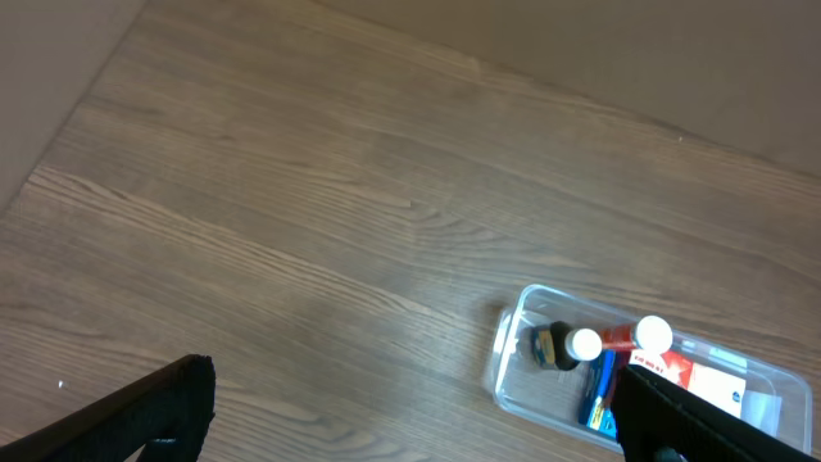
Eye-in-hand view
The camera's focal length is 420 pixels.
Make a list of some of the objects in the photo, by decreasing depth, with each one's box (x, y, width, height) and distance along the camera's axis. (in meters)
red and white box: [629, 349, 116, 69], 0.474 m
blue box: [579, 350, 38, 89], 0.469 m
clear plastic bin: [485, 285, 327, 168], 0.452 m
black bottle white cap: [564, 329, 39, 32], 0.407 m
red bottle white cap: [634, 316, 39, 38], 0.388 m

